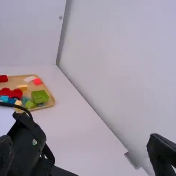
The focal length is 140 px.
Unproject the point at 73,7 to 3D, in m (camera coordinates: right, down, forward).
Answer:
(-0.083, -0.461, 0.816)

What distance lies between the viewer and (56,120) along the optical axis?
596mm

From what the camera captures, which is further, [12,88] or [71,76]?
[71,76]

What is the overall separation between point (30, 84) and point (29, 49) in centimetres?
23.8

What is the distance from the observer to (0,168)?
0.08 m

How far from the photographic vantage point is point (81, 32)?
2.561 ft

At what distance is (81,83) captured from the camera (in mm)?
829

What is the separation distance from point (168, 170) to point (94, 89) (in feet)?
2.18

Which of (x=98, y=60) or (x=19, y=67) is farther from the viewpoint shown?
(x=19, y=67)

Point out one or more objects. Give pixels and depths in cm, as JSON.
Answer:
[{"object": "tray", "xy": [50, 100], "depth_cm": 67.7}]

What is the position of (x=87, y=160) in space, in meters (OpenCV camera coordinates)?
(-0.003, 0.250, 0.489)

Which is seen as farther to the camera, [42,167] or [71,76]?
[71,76]

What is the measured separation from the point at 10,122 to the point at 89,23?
2.219 feet

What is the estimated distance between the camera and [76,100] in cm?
74.4

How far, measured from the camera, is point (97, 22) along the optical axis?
0.68 meters

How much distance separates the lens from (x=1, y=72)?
755mm

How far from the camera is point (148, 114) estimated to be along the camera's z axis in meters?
0.52

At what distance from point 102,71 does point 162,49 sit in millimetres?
281
